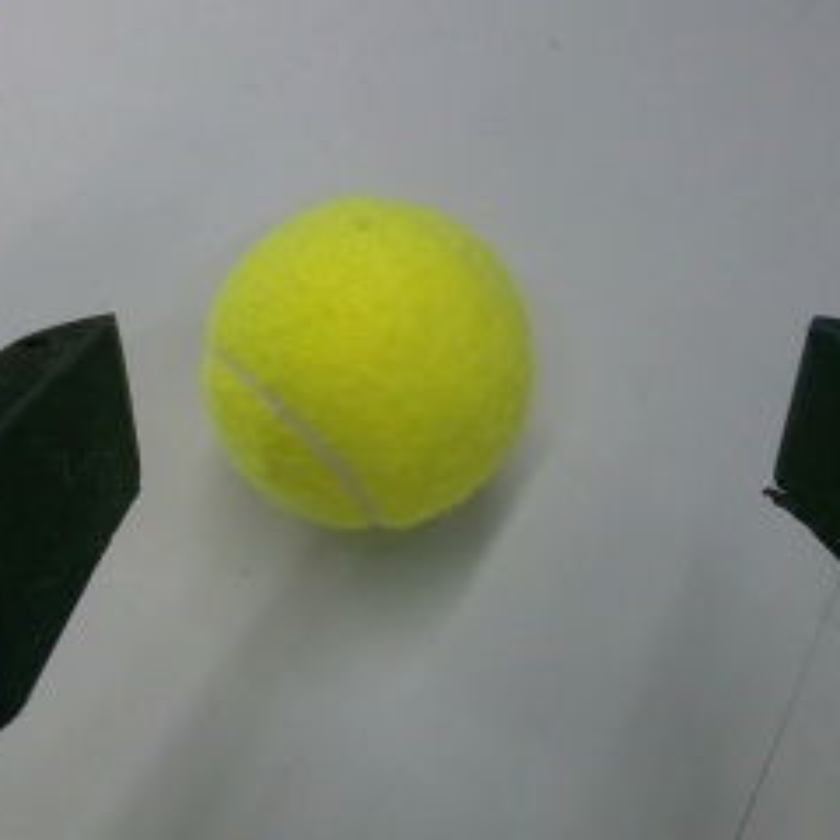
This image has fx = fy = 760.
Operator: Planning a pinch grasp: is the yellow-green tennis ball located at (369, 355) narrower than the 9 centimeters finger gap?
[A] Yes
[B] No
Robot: [A] Yes
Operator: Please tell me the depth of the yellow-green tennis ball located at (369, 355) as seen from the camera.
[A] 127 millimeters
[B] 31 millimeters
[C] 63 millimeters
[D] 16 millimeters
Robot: [A] 127 millimeters
